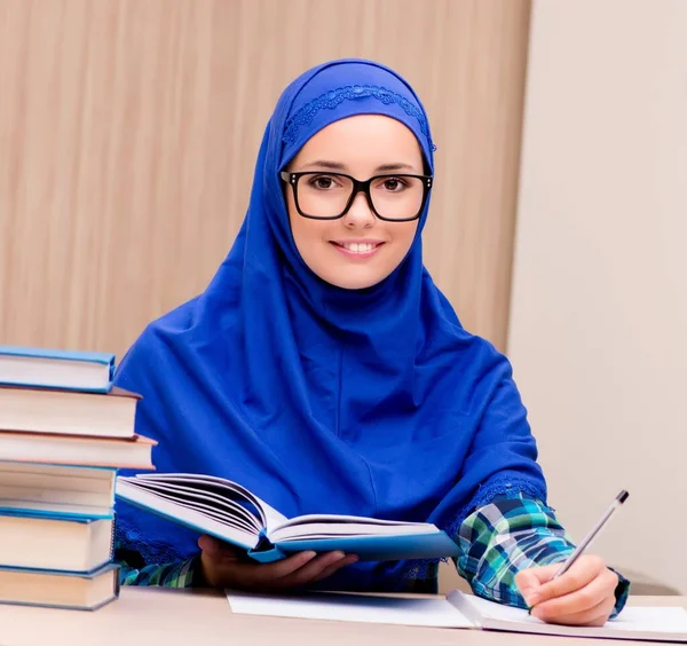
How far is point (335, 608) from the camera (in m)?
2.41
